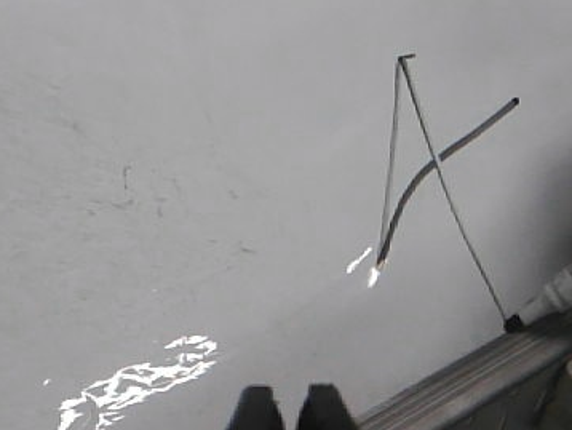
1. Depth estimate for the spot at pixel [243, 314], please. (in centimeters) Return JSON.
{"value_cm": 25.3}
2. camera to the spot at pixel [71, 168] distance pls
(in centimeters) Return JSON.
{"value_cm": 23.4}
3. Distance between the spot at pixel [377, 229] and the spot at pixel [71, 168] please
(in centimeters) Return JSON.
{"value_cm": 11.0}
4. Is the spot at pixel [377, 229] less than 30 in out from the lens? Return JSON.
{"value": true}
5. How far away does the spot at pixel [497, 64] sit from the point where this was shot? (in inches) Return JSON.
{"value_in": 12.8}
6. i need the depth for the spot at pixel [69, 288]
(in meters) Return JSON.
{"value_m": 0.229}
